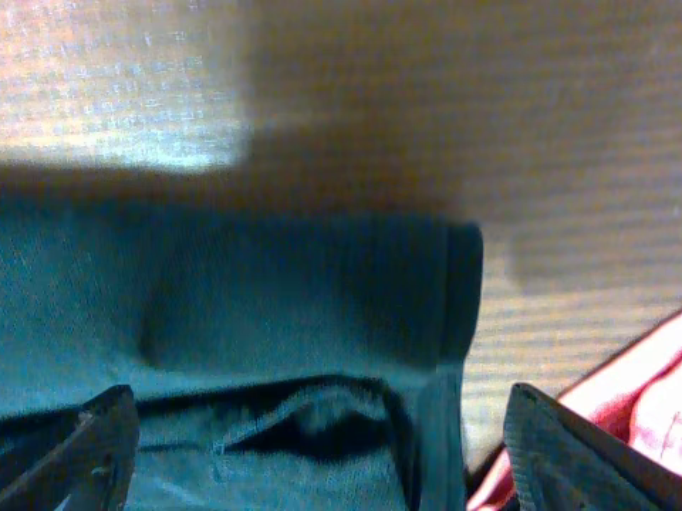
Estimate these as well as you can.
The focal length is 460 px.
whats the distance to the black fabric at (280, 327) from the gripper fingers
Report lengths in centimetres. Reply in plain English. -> The black fabric at (280, 327) is 3.0 centimeters away.
